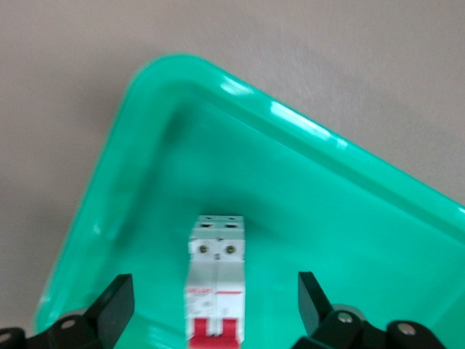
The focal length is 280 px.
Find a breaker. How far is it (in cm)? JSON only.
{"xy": [216, 290], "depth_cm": 16.5}
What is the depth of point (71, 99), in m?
0.202
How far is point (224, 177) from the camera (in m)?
0.215
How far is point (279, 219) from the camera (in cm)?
22.3
